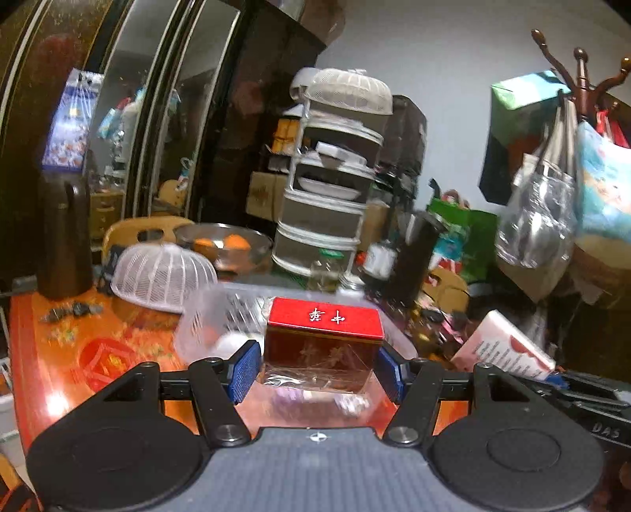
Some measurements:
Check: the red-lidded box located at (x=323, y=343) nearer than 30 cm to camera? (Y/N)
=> Y
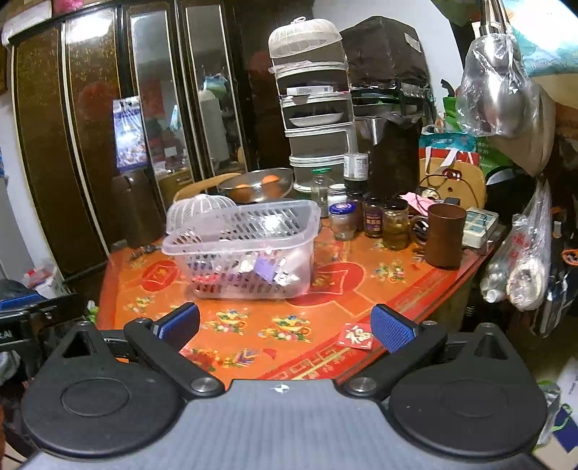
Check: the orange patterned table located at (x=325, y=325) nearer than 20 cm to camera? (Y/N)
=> N
